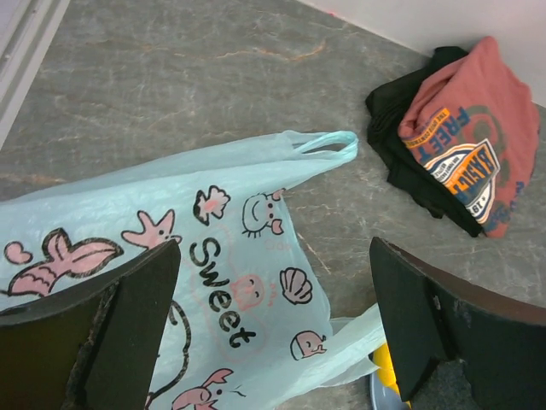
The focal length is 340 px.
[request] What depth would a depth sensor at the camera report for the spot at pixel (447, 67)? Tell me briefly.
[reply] 49.8 cm or so.
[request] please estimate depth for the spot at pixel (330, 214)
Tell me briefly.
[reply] 45.5 cm or so.
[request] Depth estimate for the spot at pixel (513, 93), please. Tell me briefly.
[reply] The camera is 53.5 cm from the spot at pixel (513, 93).
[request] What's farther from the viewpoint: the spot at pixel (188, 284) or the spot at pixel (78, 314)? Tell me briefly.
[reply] Looks like the spot at pixel (188, 284).
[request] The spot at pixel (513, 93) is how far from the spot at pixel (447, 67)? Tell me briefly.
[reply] Best guess: 13.4 cm.
